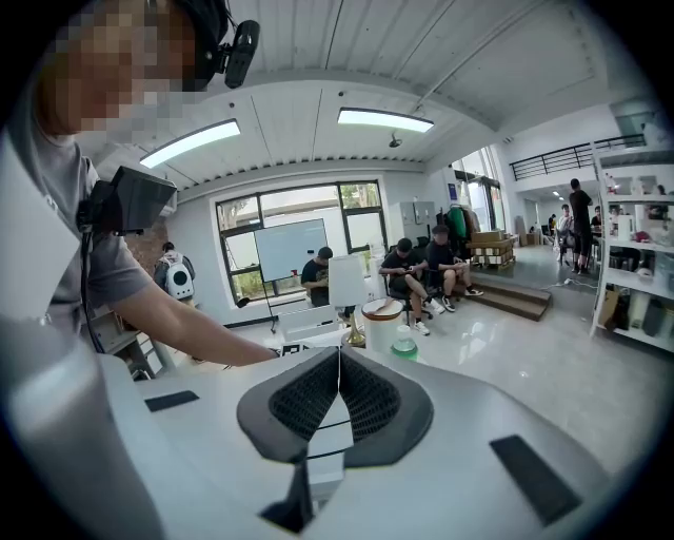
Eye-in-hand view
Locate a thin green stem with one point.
thin green stem not found
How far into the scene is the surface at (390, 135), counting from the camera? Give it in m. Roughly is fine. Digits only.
2.1
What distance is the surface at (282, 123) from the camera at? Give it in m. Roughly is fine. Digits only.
1.6
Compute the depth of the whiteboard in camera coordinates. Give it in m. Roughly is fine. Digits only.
2.6
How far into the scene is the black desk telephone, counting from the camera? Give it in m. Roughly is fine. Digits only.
not in this picture
